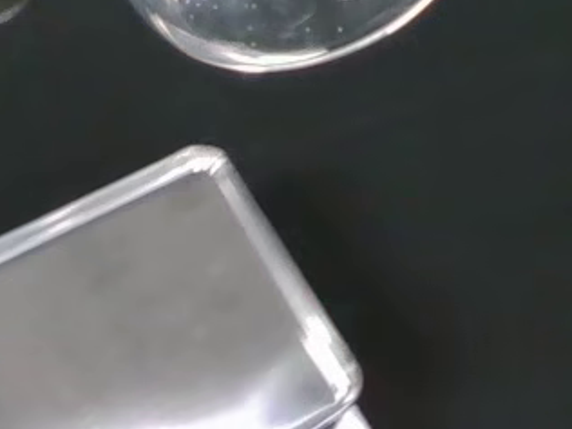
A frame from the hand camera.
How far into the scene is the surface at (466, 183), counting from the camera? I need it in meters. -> Approximately 0.450 meters.
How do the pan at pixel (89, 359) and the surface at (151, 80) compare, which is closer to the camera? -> The pan at pixel (89, 359).
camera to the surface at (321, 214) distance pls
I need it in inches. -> Approximately 18.1 inches.
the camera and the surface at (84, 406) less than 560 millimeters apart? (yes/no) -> Yes.
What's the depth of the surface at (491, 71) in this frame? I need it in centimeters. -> Approximately 48.9 centimeters.
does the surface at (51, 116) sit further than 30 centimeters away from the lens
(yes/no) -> Yes.
